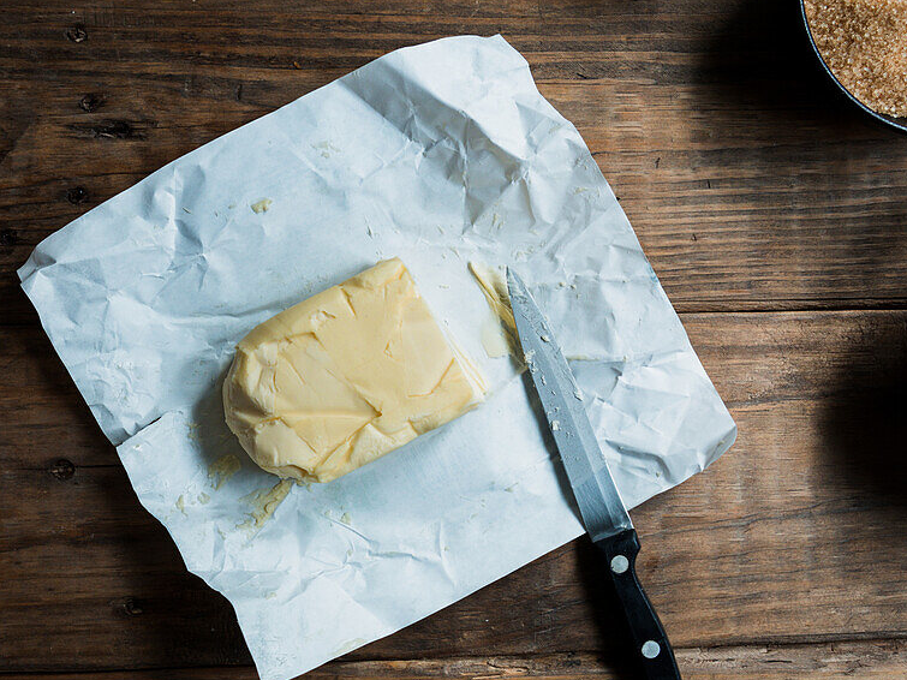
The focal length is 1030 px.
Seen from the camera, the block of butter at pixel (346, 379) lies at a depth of 15.5 in.
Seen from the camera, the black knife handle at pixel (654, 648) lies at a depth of 15.9 in.
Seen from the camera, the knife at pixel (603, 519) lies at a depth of 16.0 in.
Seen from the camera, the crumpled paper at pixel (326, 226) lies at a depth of 16.5 in.
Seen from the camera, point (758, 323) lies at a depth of 16.8 in.
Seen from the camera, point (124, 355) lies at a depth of 16.1 in.
